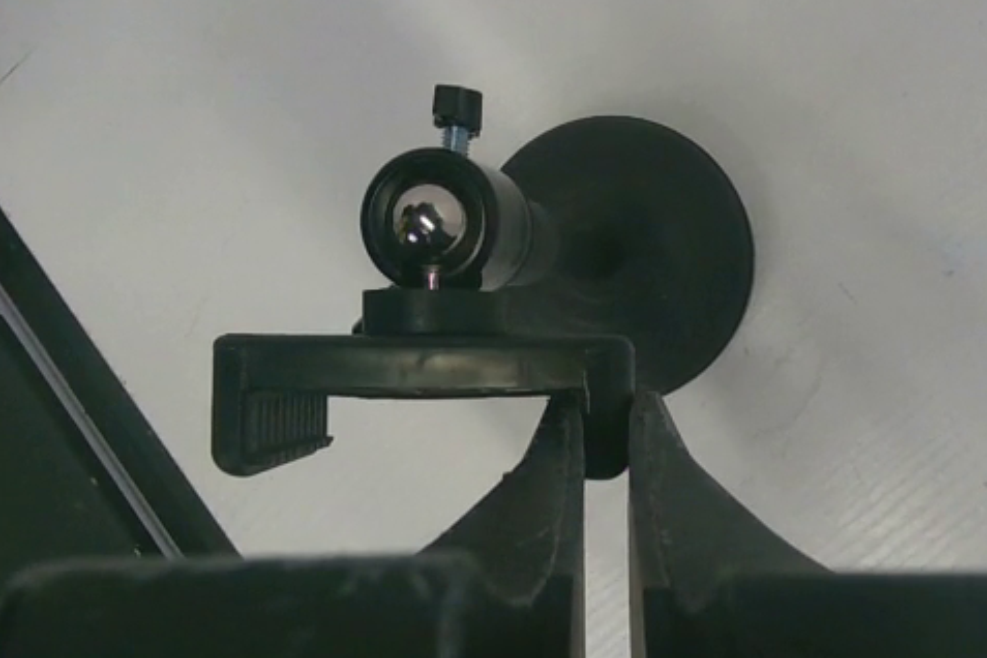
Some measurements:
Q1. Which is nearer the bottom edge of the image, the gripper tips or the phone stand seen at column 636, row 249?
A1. the gripper tips

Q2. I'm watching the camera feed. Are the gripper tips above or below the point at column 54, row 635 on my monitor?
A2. above

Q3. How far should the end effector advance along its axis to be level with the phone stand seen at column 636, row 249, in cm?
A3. 13.2

